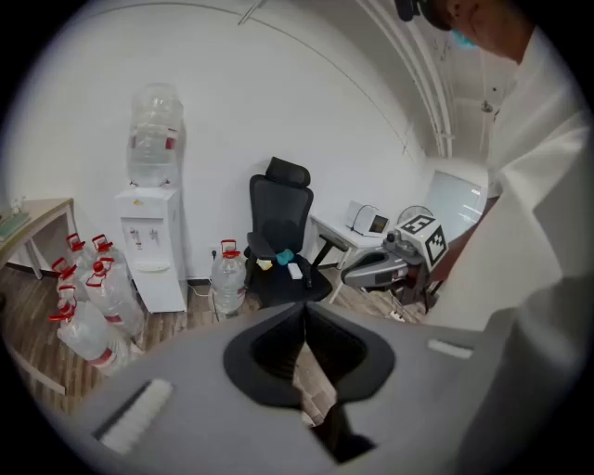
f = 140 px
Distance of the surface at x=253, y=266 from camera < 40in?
Yes
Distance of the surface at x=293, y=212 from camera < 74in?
Yes
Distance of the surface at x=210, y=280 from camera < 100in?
Yes
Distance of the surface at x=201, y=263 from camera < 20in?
No
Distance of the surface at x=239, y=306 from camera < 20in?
No
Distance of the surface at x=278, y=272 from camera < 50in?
Yes
